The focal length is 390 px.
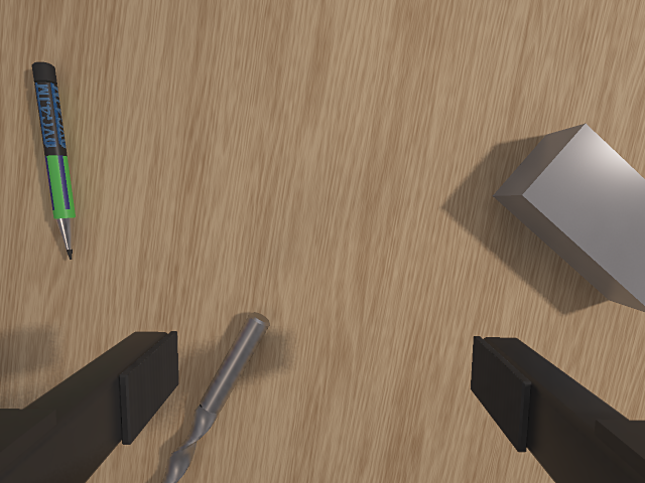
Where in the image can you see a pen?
(54, 150)

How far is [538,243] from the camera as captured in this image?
0.213 metres

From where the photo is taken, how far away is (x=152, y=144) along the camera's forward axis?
20.2 centimetres

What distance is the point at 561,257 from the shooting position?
21.2cm

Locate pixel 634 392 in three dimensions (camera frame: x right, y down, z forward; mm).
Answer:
(181, 88, 223)

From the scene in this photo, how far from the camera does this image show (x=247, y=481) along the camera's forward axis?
0.222 meters

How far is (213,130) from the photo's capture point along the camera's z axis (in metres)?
0.202

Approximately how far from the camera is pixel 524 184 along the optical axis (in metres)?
0.185

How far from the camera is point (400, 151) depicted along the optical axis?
0.205 metres

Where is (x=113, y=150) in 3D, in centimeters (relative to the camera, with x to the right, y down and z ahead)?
(-10.9, -4.8, 20.1)

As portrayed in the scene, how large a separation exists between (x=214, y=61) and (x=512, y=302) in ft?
0.678

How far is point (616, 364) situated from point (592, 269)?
7.0 centimetres

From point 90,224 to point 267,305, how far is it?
10.4 cm

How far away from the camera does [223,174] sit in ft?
0.670

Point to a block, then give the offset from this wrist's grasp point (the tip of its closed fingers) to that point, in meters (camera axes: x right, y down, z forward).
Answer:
[585,209], offset (0.123, -0.057, 0.043)

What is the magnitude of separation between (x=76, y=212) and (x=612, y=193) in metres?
0.268
